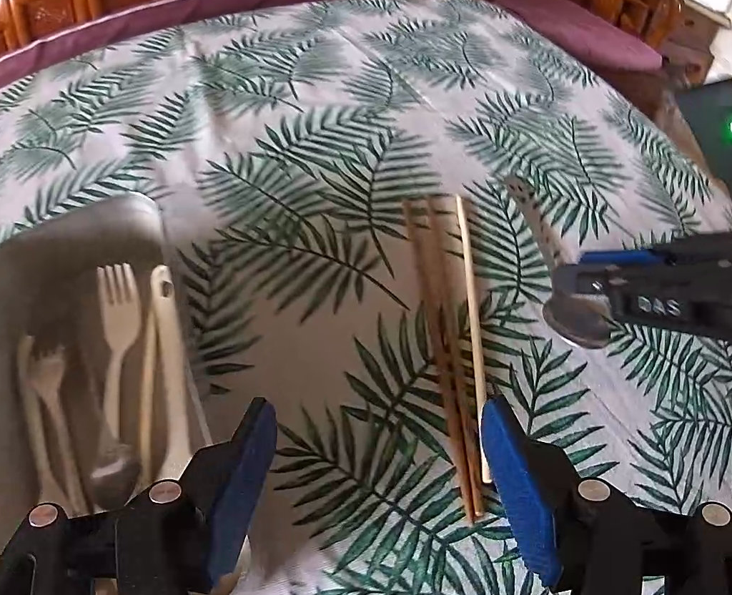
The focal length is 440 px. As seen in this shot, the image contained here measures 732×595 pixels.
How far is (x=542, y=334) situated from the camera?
24.6 centimetres

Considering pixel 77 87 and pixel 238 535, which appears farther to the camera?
pixel 77 87

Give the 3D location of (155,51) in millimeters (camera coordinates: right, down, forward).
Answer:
(-257, -296, 427)

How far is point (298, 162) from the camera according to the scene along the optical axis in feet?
1.023

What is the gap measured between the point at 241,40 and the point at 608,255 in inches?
17.88

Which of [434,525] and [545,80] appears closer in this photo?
[434,525]

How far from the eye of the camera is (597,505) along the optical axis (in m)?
0.066

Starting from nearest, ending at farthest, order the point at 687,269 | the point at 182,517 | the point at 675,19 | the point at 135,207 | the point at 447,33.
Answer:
the point at 182,517 < the point at 687,269 < the point at 135,207 < the point at 447,33 < the point at 675,19

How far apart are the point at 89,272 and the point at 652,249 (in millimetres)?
337

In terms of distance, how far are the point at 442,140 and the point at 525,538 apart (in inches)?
12.81

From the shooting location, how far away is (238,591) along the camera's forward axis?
15.7 centimetres

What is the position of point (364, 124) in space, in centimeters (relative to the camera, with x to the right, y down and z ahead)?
(-0.2, -14.5, 34.9)

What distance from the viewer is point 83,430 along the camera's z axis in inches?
7.37

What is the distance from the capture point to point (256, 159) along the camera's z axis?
312 mm

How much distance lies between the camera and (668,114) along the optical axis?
128.3 centimetres

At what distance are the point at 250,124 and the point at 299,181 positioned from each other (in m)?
0.088

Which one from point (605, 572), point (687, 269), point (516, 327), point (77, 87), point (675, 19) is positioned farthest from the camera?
point (675, 19)

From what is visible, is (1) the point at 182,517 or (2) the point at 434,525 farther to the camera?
(2) the point at 434,525

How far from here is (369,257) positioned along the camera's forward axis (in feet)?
0.879

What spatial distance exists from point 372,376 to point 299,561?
10.0 centimetres

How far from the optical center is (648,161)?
37.3 cm

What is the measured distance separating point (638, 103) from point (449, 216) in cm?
111.9

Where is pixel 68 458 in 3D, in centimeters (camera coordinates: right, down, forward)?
(-15.4, 8.2, 17.7)
